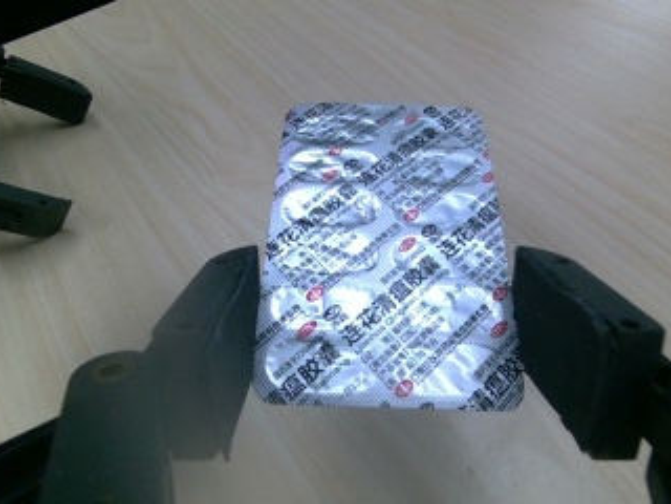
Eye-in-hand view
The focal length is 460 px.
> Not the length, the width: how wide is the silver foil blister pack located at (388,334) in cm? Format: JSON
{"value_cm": 4.9}
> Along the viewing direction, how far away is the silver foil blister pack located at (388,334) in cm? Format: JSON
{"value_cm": 8.6}
